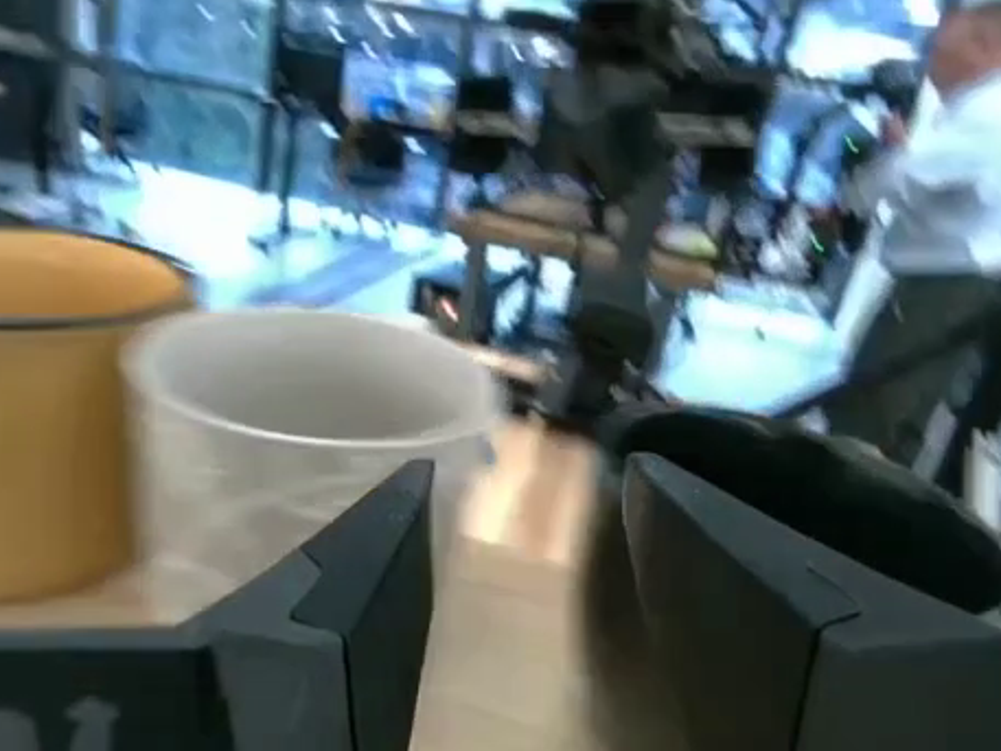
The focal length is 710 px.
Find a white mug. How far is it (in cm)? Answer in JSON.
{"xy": [292, 399], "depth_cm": 24.6}
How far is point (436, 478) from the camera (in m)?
0.184
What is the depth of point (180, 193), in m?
4.868
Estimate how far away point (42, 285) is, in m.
0.266
